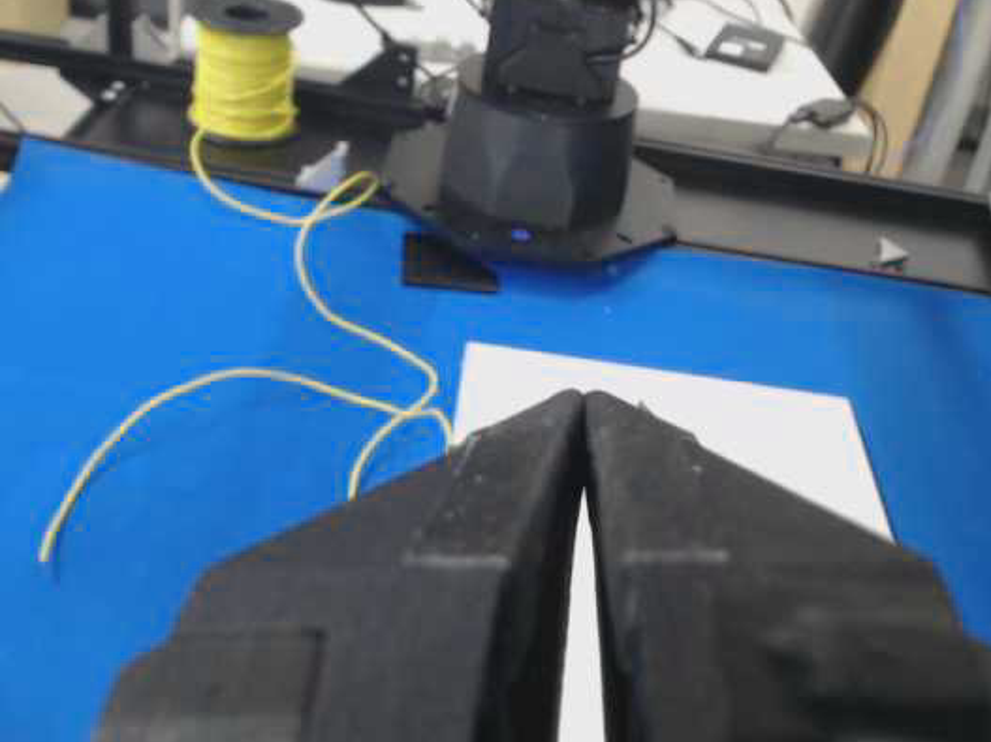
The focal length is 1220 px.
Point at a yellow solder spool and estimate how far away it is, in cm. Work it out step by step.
Position in the image: (251, 68)
Edge pixels: (195, 65), (294, 71)
Size in the image = √((294 - 195)² + (71 - 65)²) = 99 px
True size ≈ 6.6 cm
Distance from the camera = focal length × true size / size in the image = 1220 × 6.6 / 99 = 81.3 cm
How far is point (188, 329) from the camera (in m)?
0.649
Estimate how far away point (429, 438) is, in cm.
60.5
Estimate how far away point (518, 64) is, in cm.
71.1
